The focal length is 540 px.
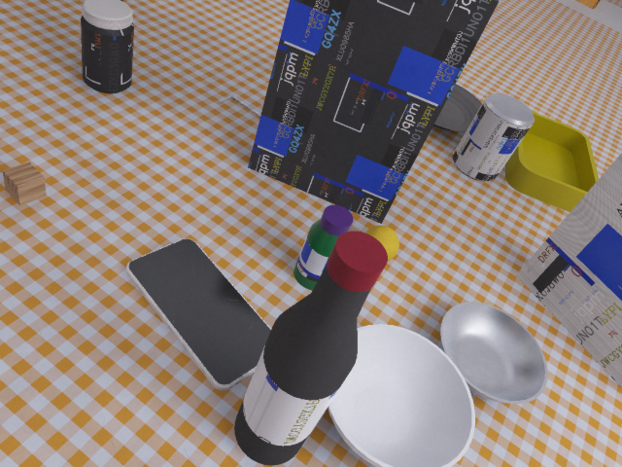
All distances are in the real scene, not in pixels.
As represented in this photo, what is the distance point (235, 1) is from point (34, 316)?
731 mm

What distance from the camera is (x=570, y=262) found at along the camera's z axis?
1.999ft

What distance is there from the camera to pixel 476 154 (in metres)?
0.770

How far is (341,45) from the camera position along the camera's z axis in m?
0.538

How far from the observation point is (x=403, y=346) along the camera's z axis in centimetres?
51.0

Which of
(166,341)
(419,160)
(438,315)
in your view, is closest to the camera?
(166,341)

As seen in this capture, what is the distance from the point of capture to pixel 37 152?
23.38 inches

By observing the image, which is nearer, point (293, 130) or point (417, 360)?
point (417, 360)

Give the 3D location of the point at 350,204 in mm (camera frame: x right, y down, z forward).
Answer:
(49, -36, 665)

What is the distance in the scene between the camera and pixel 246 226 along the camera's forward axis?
1.984 ft

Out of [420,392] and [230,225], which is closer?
[420,392]

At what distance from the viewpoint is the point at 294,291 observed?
560 mm

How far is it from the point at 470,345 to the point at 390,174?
0.687ft

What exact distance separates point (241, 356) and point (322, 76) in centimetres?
29.8

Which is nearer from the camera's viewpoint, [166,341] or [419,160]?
[166,341]

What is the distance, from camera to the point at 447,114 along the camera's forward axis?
0.906 m

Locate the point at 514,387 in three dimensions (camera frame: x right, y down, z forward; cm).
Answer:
(20.6, 15.6, 54.1)

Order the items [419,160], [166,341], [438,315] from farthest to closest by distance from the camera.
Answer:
1. [419,160]
2. [438,315]
3. [166,341]

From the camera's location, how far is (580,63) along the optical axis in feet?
4.153

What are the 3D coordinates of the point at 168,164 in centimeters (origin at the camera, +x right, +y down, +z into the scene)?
(-17.0, -8.2, 63.8)

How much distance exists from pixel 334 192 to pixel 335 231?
6.12 inches

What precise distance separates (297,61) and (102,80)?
0.903 ft

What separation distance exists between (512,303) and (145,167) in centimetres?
46.2
